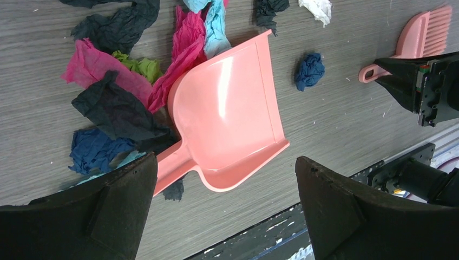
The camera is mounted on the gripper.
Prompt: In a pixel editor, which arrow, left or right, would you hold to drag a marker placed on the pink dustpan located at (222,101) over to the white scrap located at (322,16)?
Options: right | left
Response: right

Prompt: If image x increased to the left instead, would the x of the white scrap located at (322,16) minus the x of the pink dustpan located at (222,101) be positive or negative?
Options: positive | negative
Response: negative

